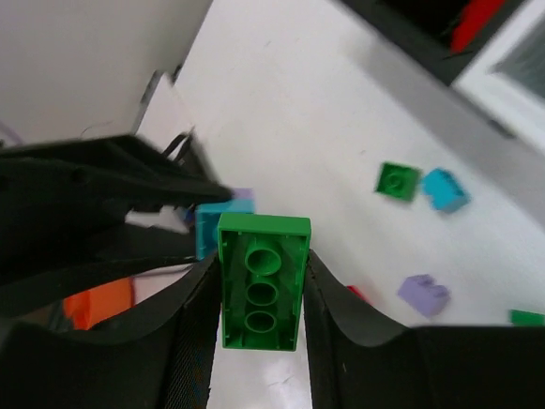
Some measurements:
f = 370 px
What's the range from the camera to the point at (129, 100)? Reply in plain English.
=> 0.827m, roughly.
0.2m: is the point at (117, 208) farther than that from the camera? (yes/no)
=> yes
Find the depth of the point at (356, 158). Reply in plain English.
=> It's 0.404m away.
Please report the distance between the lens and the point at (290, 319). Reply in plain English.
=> About 0.149m from the camera.
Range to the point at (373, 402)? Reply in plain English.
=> Around 0.051m.
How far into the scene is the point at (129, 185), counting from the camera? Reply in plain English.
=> Roughly 0.192m from the viewpoint.
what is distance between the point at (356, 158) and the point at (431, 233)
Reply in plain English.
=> They're about 0.116m apart.
